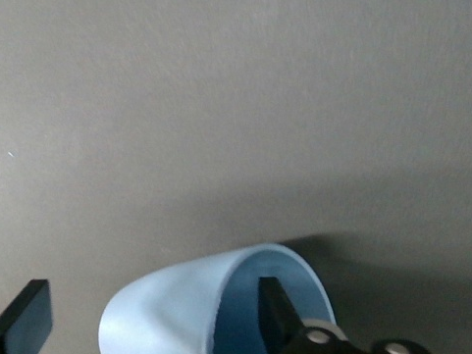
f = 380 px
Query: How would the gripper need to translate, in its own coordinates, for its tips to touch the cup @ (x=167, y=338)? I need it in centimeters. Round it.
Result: right 1, down 0 and back 2
